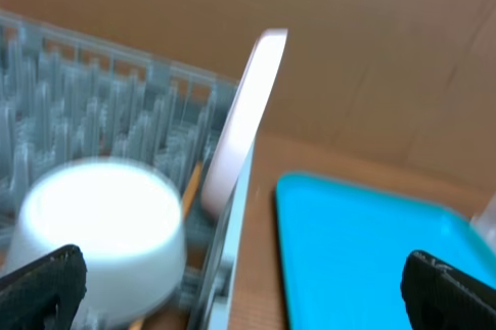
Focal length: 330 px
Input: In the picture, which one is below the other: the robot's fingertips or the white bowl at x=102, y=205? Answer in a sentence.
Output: In the picture, the robot's fingertips are below the white bowl at x=102, y=205.
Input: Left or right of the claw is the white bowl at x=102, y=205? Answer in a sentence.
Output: Relative to the gripper, the white bowl at x=102, y=205 is on the left.
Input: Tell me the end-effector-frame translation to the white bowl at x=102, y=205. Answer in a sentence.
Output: The fingertips will meet the white bowl at x=102, y=205 after a gripper-frame move of 9.0 cm left, 5.3 cm down and 10.1 cm forward.
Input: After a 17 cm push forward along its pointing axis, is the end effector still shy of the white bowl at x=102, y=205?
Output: no
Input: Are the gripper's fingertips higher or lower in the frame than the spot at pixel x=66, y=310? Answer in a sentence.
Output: In the frame, the gripper's fingertips appear higher than the spot at pixel x=66, y=310.
